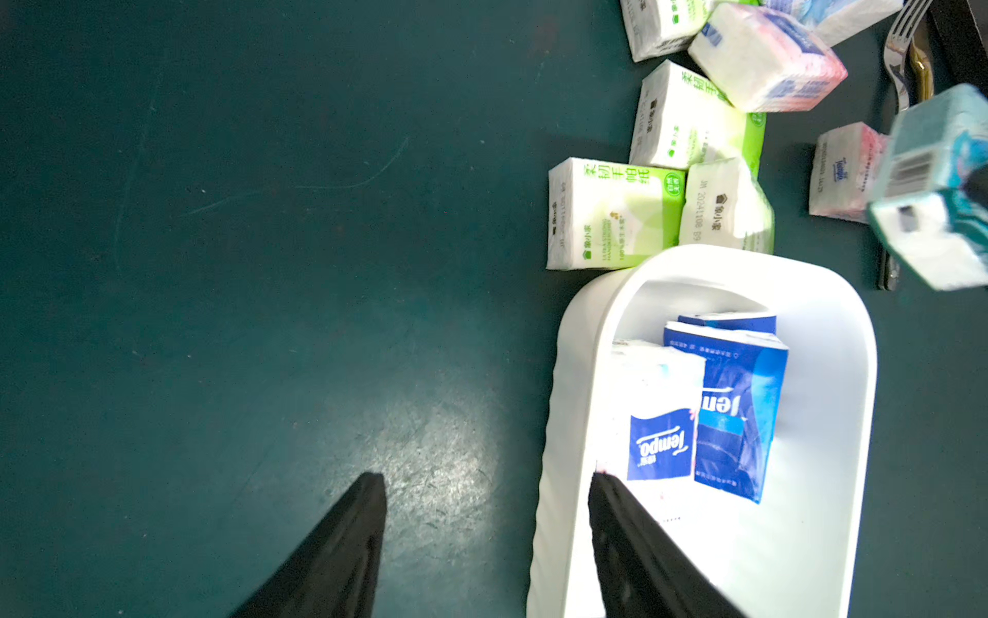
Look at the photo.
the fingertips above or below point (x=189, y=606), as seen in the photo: Above
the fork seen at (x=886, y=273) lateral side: Right
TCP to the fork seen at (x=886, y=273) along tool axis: 7.0 in
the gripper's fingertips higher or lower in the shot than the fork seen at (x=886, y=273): Lower
